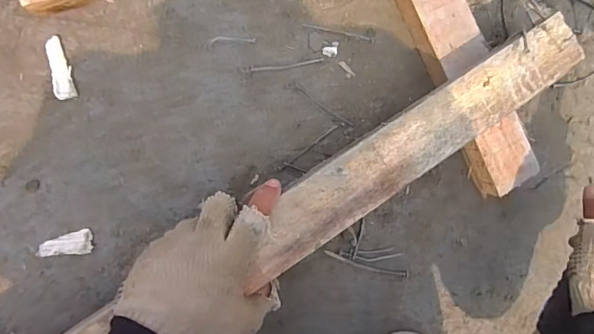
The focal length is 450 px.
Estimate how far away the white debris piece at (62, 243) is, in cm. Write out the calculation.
Edge pixels: (36, 255), (93, 237)
True size ≈ 5.9 cm
Apparent size = √((93 - 36)² + (255 - 237)²) = 60 px
Depth = focal length · true size / apparent size = 450 · 5.9 / 60 = 44.2 cm
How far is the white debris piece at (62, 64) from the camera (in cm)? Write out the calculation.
Edge pixels: (51, 36), (68, 100)
True size ≈ 6.5 cm
Apparent size = √((68 - 51)² + (100 - 36)²) = 66 px
Depth = focal length · true size / apparent size = 450 · 6.5 / 66 = 44.3 cm
